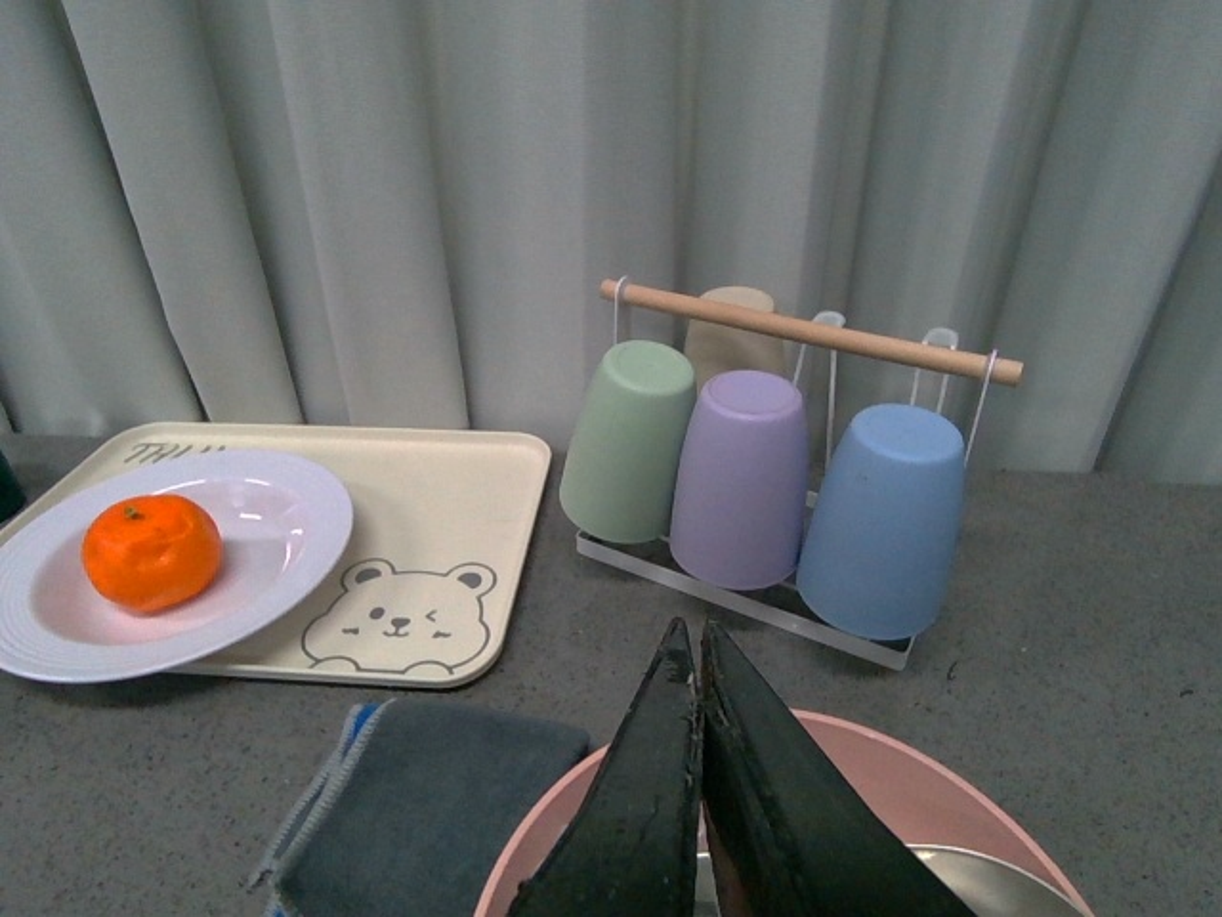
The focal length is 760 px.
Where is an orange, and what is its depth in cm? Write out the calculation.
Position in the image: (149, 553)
Endpoints: (126, 499), (178, 603)
Apparent size = sqrt((178 - 126)^2 + (603 - 499)^2) = 116 px
True size: about 7.3 cm
Depth = focal length * true size / apparent size = 760 * 7.3 / 116 = 47.8 cm
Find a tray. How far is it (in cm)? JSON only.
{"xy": [443, 501], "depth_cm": 58.4}
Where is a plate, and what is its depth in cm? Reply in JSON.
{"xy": [281, 511], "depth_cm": 54.9}
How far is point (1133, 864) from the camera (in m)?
0.350
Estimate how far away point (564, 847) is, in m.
0.063
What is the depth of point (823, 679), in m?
0.443
